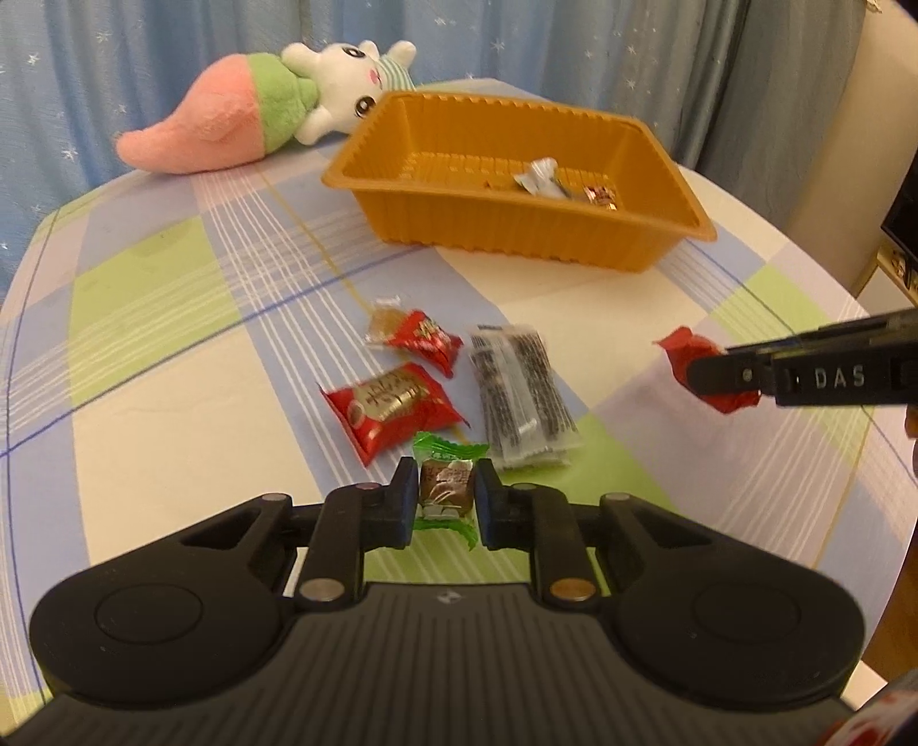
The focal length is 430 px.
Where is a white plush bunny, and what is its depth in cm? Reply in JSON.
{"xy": [351, 76], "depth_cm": 39.8}
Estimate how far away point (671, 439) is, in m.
0.222
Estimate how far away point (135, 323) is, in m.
0.263
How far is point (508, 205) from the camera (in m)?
0.262
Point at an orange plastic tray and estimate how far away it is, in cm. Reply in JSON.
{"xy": [428, 167], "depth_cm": 39.6}
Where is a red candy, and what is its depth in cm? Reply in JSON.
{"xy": [384, 410], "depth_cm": 19.5}
